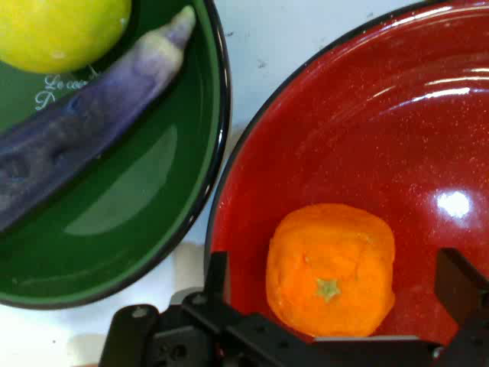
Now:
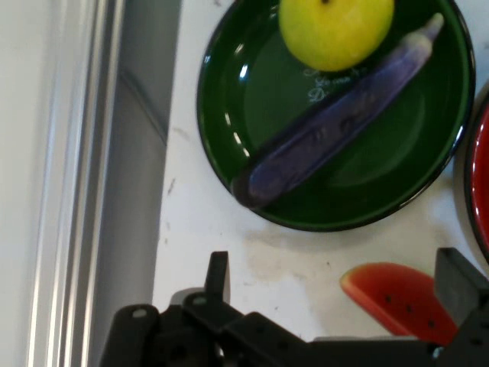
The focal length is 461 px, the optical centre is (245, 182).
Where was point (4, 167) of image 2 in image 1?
out of view
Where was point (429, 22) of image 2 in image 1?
[174, 19]
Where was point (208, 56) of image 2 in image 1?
out of view
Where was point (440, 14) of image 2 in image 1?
[190, 9]
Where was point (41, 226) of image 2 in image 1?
out of view
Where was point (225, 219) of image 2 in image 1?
out of view
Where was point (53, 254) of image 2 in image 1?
out of view
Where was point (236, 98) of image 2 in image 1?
out of view
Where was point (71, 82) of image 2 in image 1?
out of view
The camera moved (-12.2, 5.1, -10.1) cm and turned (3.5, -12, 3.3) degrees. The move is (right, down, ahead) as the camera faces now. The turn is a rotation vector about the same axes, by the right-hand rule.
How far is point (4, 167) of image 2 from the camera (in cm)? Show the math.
In image 1: out of view, so can't triangulate
Depth by eye ≈ 52.5 cm
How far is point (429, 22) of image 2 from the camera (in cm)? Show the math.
In image 1: (174, 19)
Lens distortion: small
Without the rotation = (174, 19) rotated by (-3.5, 12, -3.3) degrees = (263, 53)
Shift in x = 263 - 429 = -166 px
Pixels from centre = 263 - 245 = 18 px
Depth = (focal length * move right - pixels from centre * move ahead) / shift = (461 * (-12.2) - 18 * (-10.1)) / (-166) = (-5624.2 - (-181.8)) / (-166) = -5442.4 / (-166) = 32.8 cm
